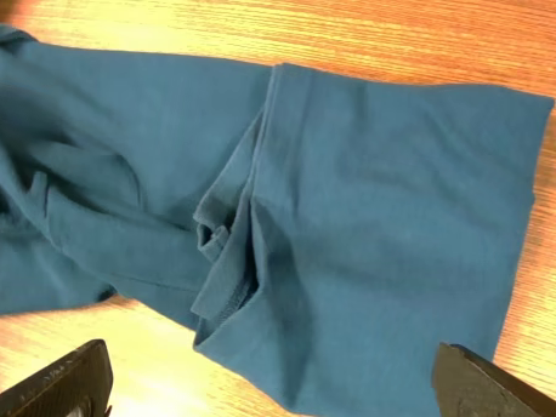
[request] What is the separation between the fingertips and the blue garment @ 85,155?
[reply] 27.3 centimeters
